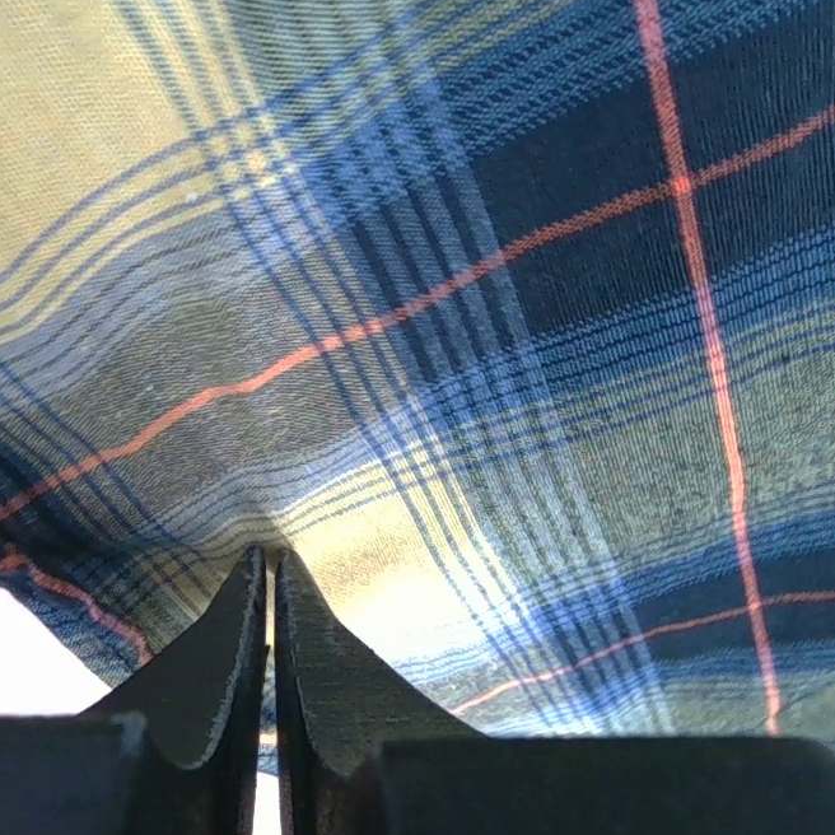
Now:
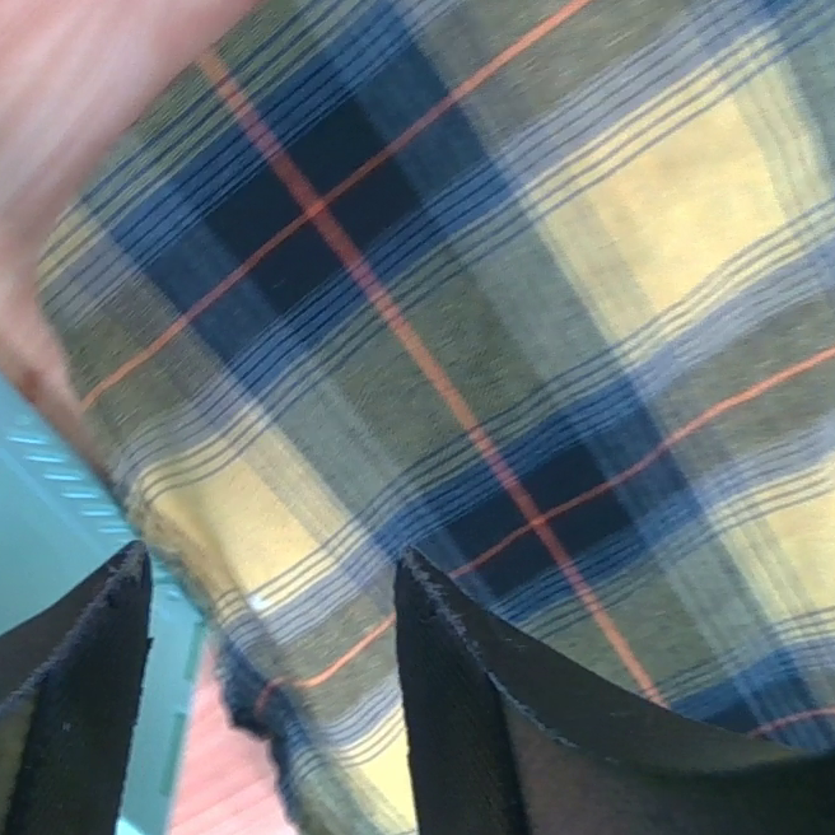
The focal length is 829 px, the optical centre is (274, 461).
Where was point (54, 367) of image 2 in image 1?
out of view
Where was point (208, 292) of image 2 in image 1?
out of view
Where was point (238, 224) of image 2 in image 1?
out of view
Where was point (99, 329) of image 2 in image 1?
out of view
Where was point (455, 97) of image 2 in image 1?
out of view
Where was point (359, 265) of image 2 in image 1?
out of view
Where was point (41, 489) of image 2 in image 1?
out of view
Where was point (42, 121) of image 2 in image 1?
out of view
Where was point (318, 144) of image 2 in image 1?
out of view
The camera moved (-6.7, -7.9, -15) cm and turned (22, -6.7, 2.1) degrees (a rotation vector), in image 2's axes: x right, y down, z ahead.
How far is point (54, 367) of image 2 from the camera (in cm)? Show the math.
In image 1: out of view, so can't triangulate
Depth by eye ≈ 21.0 cm
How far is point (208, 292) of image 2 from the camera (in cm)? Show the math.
In image 1: out of view, so can't triangulate
Depth by eye ≈ 20.1 cm
